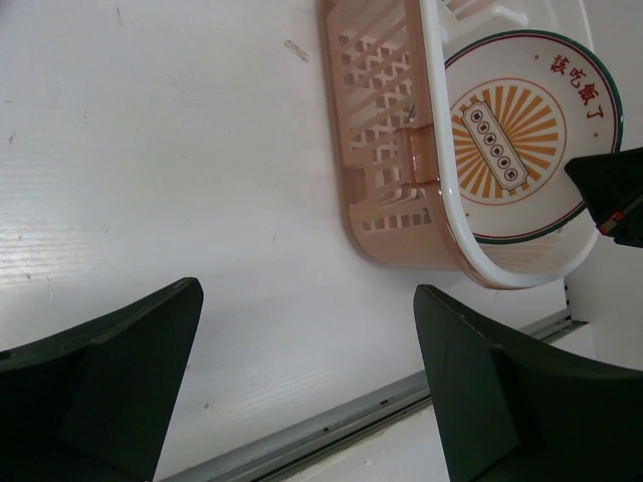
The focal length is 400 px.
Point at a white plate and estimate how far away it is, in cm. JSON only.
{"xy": [534, 100], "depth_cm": 35.9}
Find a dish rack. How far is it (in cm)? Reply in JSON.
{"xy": [385, 45], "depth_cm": 34.4}
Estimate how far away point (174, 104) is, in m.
0.341
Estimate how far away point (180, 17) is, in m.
0.350
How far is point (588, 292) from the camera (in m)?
0.767
